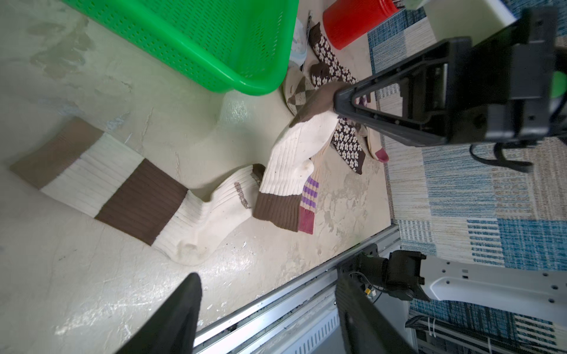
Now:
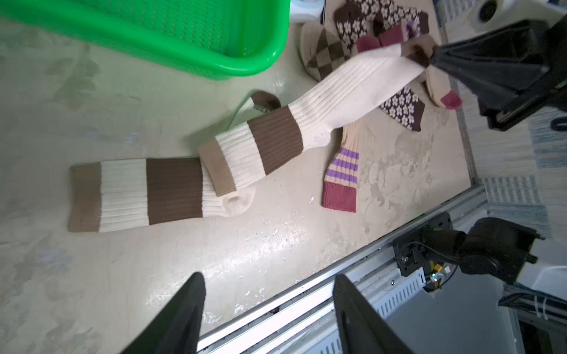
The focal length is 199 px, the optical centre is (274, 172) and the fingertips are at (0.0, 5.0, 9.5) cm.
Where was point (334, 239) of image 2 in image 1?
[293, 258]
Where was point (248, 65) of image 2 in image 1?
[255, 85]
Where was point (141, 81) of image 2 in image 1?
[136, 71]
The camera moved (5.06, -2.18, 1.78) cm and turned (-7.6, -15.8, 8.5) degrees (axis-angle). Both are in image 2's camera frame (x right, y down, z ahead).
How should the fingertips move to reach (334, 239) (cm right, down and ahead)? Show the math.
Same point in image 1: (293, 258)
Lens distortion: small
Corrected for the turn = (293, 258) rotated by (7.6, 15.8, -8.5) degrees = (360, 225)
Parallax in x = 360 - 334 = 26 px
Pixels from centre = 360 - 274 = 86 px
Depth = (focal length × move right - pixels from centre × move ahead) / parallax = (199 × 5.06 - 86 × 1.78) / 26 = (1006.94 - 153.08) / 26 = 853.86 / 26 = 32.8 cm
Right of the camera ≈ 9.9 cm
Down from the camera ≈ 10.5 cm
From the fingertips = (right, down, depth) - fingertips = (9.9, 10.5, 32.8) - (0.0, 5.0, 9.5) = (9.9, 5.5, 23.3) cm
Between the fingers? no
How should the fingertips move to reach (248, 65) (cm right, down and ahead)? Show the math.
Same point in image 1: (255, 85)
Lens distortion: small
Corrected for the turn = (255, 85) rotated by (7.6, 15.8, -8.5) degrees = (295, 51)
Parallax in x = 295 - 248 = 47 px
Pixels from centre = 295 - 274 = 21 px
Depth = (focal length × move right - pixels from centre × move ahead) / parallax = (199 × 5.06 - 21 × 1.78) / 47 = (1006.94 - 37.38) / 47 = 969.56 / 47 = 20.6 cm
Right of the camera ≈ -2.7 cm
Down from the camera ≈ -10.3 cm
From the fingertips = (right, down, depth) - fingertips = (-2.7, -10.3, 20.6) - (0.0, 5.0, 9.5) = (-2.7, -15.3, 11.1) cm
Between the fingers? no
